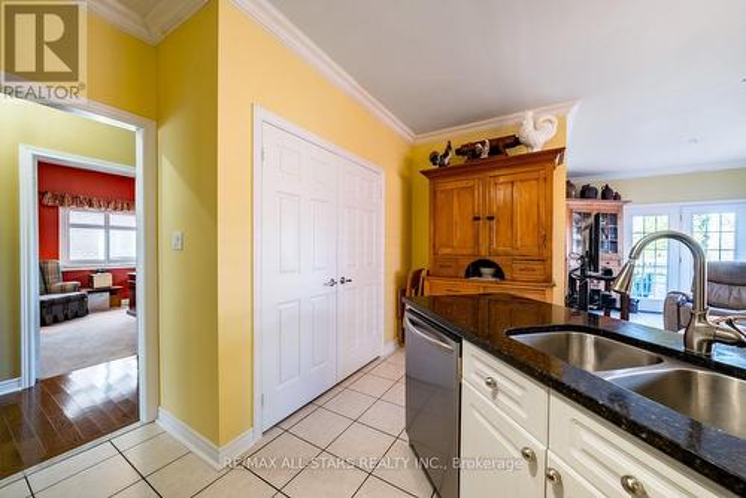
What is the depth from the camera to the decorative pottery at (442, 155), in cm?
334.3
